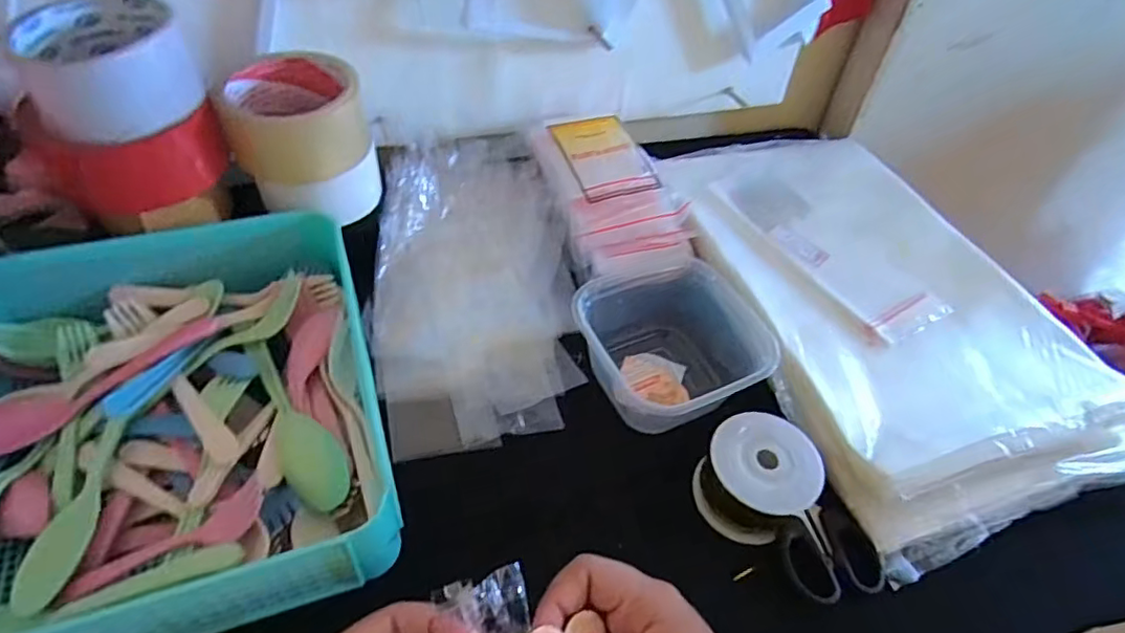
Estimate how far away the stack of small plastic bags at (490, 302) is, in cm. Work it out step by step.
Opposite edges: (476, 142), (476, 450)
Physical span ≈ 24.2 cm
Span in pixels = 450 − 142 = 308 px
Focal length ≈ 610 px
Distance = focal length × physical span ÷ span in pixels = 610 × 24.2 ÷ 308 = 47.9 cm
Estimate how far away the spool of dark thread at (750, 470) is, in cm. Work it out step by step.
Opposite edges: (692, 479), (826, 479)
Physical span ≈ 8.4 cm
Span in pixels = 826 − 692 = 134 px
Distance = focal length × physical span ÷ span in pixels = 610 × 8.4 ÷ 134 = 38.2 cm
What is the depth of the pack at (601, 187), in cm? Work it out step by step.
Opposite edges: (586, 117), (645, 272)
Physical span ≈ 14.2 cm
Span in pixels = √((645 − 586)² + (272 − 117)²) = 166 px
Distance = focal length × physical span ÷ span in pixels = 610 × 14.2 ÷ 166 = 52.2 cm
